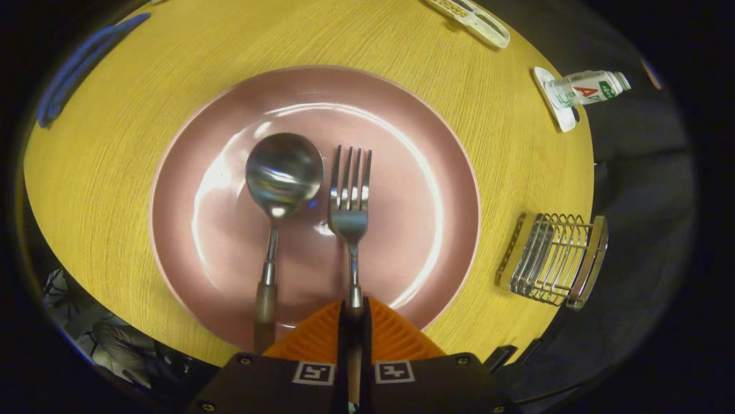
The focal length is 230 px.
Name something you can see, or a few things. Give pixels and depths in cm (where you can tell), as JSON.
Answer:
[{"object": "spoon", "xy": [278, 188], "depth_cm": 10.0}, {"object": "fork", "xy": [349, 195], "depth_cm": 13.2}, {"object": "bottle", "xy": [587, 87]}]

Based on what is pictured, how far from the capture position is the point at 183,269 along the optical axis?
3.68 inches

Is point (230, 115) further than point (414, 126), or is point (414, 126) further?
point (414, 126)

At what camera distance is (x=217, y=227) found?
11.1 centimetres

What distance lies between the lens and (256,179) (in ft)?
0.315

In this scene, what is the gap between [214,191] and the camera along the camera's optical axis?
0.109m

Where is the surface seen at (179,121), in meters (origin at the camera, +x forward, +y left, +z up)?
(0.102, 0.126, 0.066)

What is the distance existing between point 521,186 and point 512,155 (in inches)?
1.63

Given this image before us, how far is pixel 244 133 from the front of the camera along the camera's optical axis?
0.367 feet

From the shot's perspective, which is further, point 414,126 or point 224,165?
point 414,126

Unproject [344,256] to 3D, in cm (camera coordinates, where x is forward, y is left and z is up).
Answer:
(13.8, 1.4, -3.6)

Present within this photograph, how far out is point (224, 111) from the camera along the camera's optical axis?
9.8 cm

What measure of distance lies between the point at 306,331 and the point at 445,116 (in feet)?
0.687

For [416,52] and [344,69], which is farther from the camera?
[416,52]

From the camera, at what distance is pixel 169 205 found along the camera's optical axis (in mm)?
90

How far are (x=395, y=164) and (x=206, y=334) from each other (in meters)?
0.199

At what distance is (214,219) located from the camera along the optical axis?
0.110 m

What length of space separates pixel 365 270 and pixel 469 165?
0.350ft
